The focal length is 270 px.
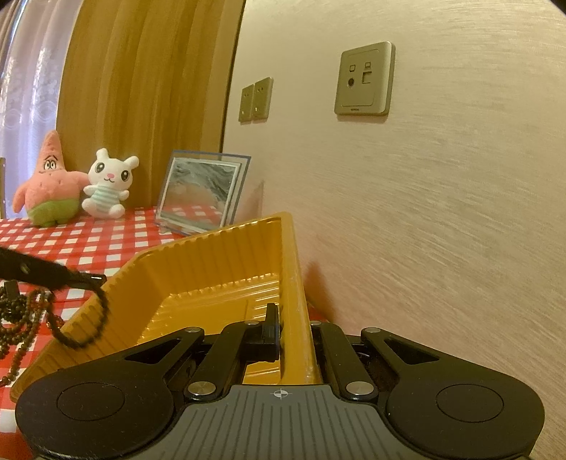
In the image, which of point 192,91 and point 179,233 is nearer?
point 179,233

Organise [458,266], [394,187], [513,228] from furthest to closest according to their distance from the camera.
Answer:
[394,187], [458,266], [513,228]

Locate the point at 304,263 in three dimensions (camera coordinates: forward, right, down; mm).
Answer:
(374, 31, 47)

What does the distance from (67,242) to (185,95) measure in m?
0.48

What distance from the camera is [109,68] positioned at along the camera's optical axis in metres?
0.51

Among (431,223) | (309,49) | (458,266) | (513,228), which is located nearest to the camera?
(513,228)

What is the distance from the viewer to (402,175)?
22.3cm

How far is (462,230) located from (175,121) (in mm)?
709

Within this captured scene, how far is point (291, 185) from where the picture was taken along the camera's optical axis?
1.327 ft

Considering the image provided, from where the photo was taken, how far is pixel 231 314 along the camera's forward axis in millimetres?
227

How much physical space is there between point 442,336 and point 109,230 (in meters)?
0.61

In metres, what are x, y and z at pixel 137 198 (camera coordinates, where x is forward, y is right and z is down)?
(0.668, -0.402, -0.093)

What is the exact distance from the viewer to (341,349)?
0.239 ft

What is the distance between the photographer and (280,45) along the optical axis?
419mm

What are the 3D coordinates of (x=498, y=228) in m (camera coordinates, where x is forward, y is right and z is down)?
(0.143, 0.150, -0.003)

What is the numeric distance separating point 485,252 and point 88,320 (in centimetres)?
31.0

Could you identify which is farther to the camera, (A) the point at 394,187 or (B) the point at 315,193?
(B) the point at 315,193

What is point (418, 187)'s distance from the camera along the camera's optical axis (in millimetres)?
208

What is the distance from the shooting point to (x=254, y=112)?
511 millimetres

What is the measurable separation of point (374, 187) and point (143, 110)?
63.9cm

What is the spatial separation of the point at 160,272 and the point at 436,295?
0.921ft

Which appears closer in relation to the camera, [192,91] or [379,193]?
[379,193]

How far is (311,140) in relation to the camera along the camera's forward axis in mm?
351
